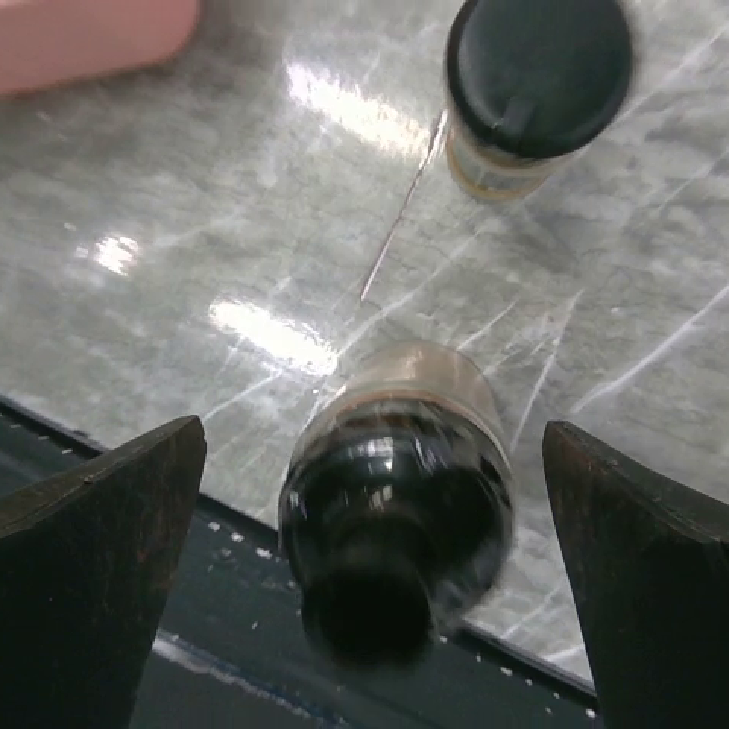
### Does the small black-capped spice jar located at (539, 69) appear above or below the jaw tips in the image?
Above.

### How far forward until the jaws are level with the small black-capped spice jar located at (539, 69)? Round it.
5 cm.

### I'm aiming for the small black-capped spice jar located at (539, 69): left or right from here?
Right.

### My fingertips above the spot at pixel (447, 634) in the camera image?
Yes.

